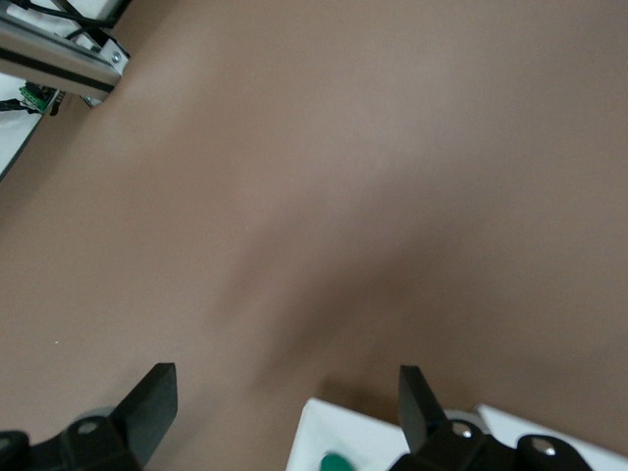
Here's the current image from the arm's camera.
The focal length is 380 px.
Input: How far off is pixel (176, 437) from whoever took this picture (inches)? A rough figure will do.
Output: The depth is 20 inches.
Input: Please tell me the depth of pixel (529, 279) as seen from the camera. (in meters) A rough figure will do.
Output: About 0.40 meters.
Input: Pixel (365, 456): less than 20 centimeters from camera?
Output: no
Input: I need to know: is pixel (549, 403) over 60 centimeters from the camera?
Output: no
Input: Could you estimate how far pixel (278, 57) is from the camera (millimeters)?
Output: Roughly 413 millimeters from the viewpoint.
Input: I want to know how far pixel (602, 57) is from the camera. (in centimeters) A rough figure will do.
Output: Looks like 36 centimeters.
